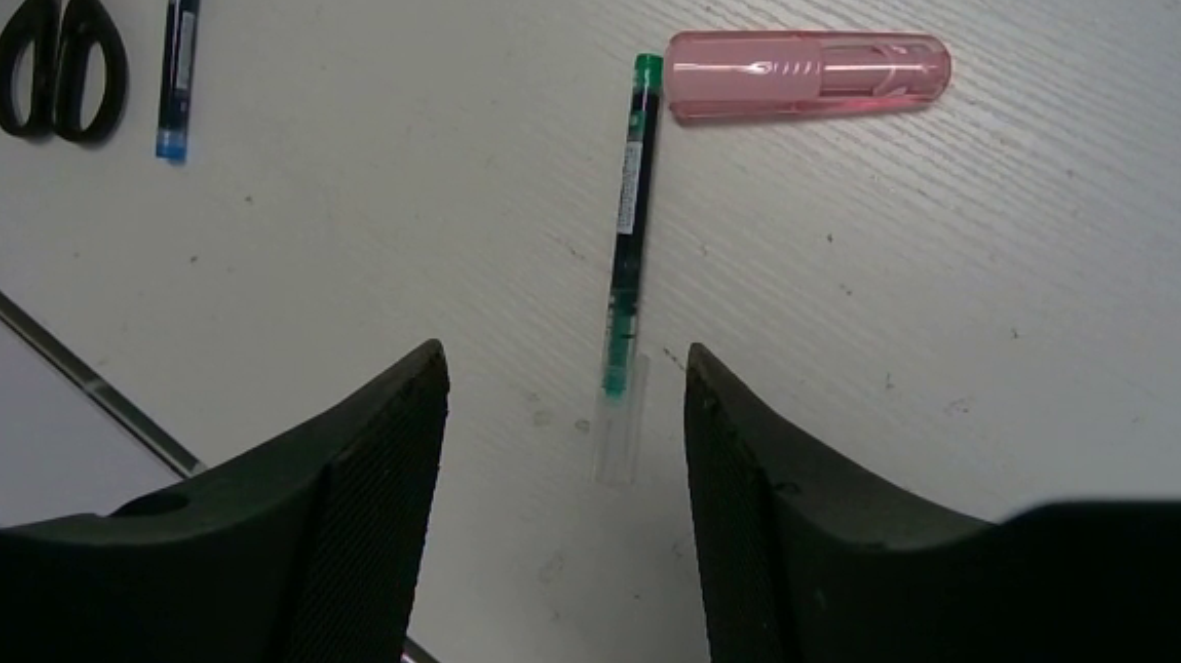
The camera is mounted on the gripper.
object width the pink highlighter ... 2.6 cm
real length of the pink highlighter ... 8.5 cm
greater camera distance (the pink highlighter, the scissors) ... the scissors
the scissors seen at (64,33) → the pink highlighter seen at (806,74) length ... 29.6 cm
